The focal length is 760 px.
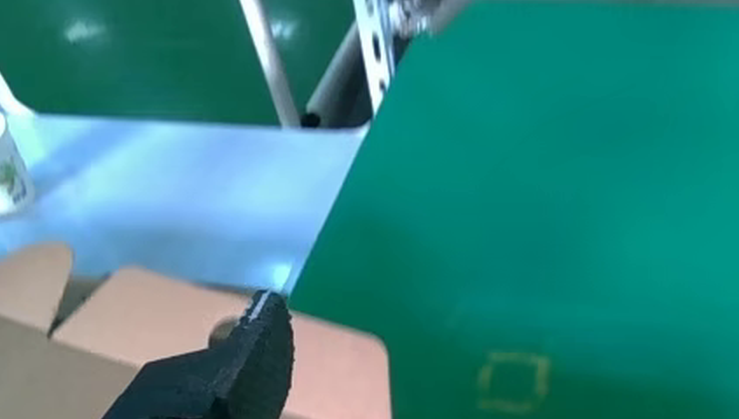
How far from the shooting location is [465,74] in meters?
0.647

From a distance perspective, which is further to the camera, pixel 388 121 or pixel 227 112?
pixel 227 112

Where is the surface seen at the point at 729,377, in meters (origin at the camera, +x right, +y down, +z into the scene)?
(0.199, 0.093, 0.390)

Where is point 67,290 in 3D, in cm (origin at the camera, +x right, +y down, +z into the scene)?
(-16.9, 4.8, 46.5)

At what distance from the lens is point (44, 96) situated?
7.356 feet

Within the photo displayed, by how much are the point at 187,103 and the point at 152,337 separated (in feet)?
5.921

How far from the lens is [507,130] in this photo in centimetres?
58.3

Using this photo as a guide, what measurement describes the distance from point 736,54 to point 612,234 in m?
0.235

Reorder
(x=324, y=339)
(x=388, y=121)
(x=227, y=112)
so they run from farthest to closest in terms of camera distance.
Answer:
1. (x=227, y=112)
2. (x=388, y=121)
3. (x=324, y=339)

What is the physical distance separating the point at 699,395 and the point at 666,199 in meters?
0.159

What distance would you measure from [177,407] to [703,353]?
0.363 meters

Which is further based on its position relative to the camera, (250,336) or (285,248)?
(285,248)

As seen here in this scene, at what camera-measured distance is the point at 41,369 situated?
0.385m

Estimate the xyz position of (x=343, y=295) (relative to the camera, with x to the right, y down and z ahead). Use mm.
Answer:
(-15, 56, 491)

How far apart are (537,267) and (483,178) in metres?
0.096

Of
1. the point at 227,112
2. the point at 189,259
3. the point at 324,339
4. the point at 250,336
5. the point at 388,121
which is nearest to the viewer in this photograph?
the point at 250,336

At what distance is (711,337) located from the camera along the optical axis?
412mm

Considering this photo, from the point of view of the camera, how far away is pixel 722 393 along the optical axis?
384mm

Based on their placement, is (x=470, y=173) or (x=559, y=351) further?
(x=470, y=173)

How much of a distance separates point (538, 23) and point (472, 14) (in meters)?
0.064

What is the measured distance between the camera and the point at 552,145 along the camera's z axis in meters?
0.561

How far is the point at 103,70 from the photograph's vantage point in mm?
2271

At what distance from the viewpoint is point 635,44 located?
0.637 metres
